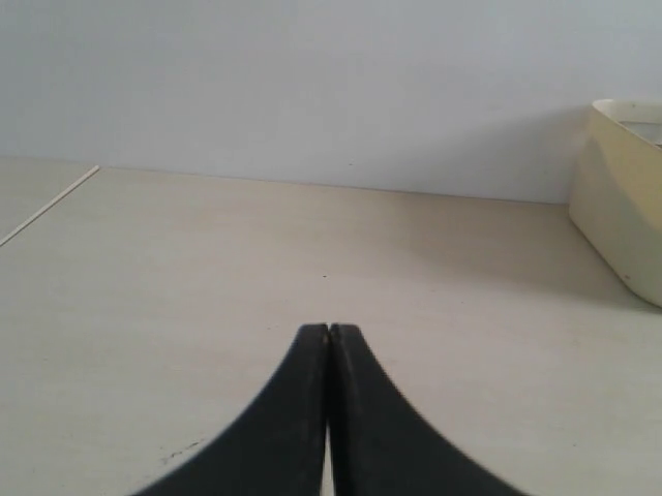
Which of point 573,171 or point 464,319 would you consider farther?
point 573,171

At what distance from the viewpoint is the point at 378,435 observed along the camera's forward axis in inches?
2.85

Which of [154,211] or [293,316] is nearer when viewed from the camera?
[293,316]

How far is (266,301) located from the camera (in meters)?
0.469

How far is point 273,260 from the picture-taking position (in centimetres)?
53.0

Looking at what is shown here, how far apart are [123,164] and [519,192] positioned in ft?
1.797

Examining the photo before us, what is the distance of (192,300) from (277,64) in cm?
31.9

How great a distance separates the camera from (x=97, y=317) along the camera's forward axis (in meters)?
0.436

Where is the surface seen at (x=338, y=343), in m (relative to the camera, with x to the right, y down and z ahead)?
(0.002, 0.024, 0.104)

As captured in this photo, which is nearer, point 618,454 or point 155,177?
point 618,454

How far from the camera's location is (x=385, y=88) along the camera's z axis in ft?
2.081

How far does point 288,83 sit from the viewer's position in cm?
64.0

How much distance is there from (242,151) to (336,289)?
0.288 meters

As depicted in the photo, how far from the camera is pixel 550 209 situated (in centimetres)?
67.9

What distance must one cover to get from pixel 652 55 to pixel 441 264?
0.350m

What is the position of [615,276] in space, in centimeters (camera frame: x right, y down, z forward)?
(30.0, 5.4, 53.9)

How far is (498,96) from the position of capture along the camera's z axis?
630 millimetres

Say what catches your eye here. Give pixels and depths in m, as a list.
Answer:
- cream bin (626, 206): 0.518 m
